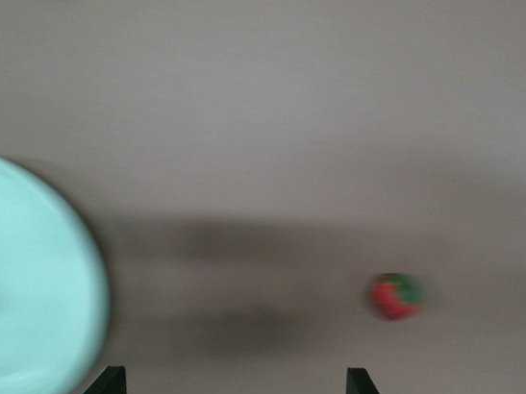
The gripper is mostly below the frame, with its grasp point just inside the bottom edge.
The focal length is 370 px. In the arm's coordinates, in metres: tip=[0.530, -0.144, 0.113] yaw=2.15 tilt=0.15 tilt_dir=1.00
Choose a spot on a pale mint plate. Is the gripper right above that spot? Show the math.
Pale mint plate: pixel (28, 326)
Where the gripper would land: (237, 282)
Error right in the image ≈ -0.154 m
Error up in the image ≈ -0.026 m
Image right, in the arm's axes = (cos(yaw), sin(yaw)) = (cos(2.15), sin(2.15)) = (-0.547, 0.837)
Image up, in the arm's axes = (-sin(yaw), cos(yaw)) = (-0.837, -0.547)
Move = error right * image right + error up * image up = -0.154 * (-0.547, 0.837) + (-0.026) * (-0.837, -0.547) = (0.106, -0.115) m
New position = tip + move = (0.530, -0.144) + (0.106, -0.115) = (0.636, -0.259) m
Length of the move = sqrt(0.106^2 + (-0.115)^2) = 0.156 m
Lined up (within 0.02 m)? 0.156 >= 0.02, so no
